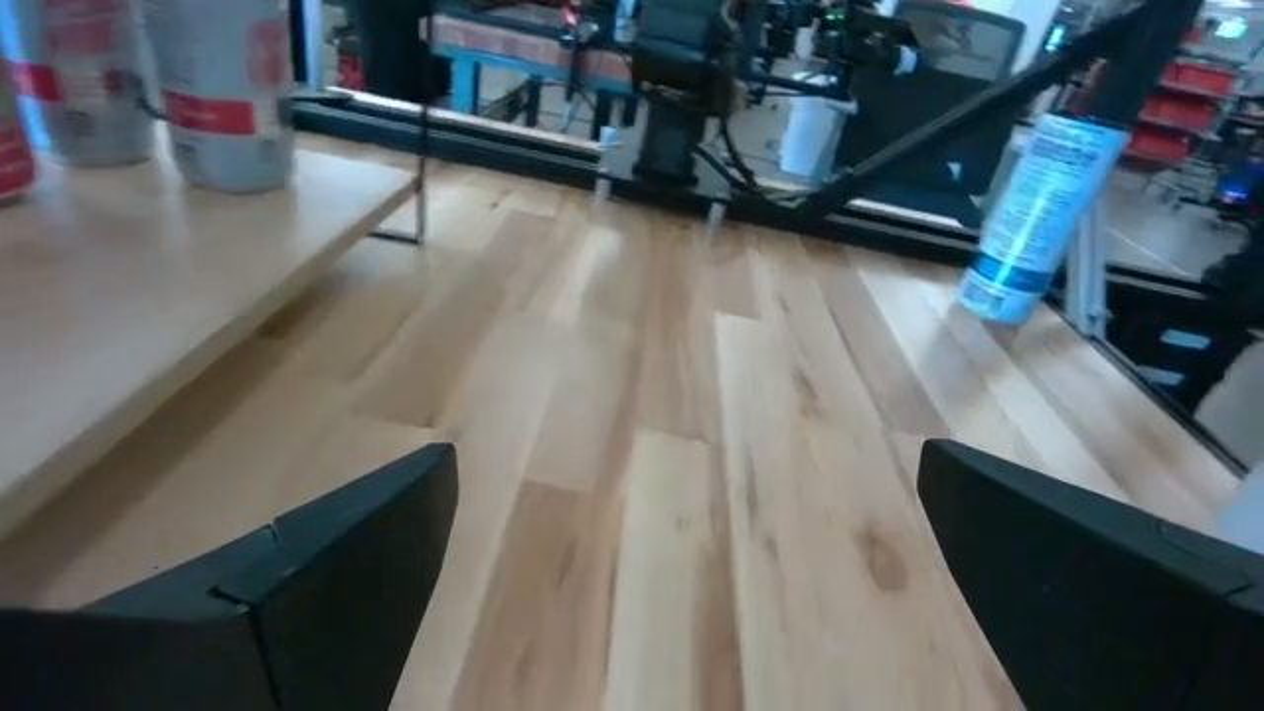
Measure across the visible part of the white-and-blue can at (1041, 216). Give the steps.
Real size ≈ 5.7 cm
Endpoints: (1002, 196), (1074, 234)
Apparent size = √((1074 − 1002)² + (234 − 196)²) = 81 px
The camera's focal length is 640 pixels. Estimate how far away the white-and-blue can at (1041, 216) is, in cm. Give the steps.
Distance from the camera = focal length × real size ÷ apparent size = 640 × 5.7 ÷ 81 = 45.0 cm
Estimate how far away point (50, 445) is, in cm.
17.6
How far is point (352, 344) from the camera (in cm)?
32.3
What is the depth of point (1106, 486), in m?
0.343
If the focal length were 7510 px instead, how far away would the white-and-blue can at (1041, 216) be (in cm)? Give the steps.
Distance from the camera = focal length × real size ÷ apparent size = 7510 × 5.7 ÷ 81 = 528.5 cm
